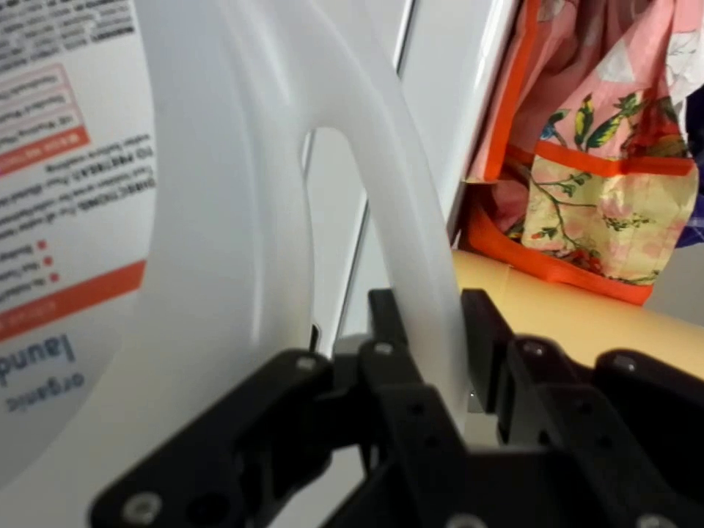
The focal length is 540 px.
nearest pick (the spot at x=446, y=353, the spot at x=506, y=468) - the spot at x=506, y=468
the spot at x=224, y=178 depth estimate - 13.4 cm
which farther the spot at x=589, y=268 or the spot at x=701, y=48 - the spot at x=589, y=268
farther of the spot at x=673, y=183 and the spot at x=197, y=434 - the spot at x=673, y=183
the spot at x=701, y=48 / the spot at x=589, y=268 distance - 15.5 cm
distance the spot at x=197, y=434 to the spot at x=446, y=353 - 8.1 cm
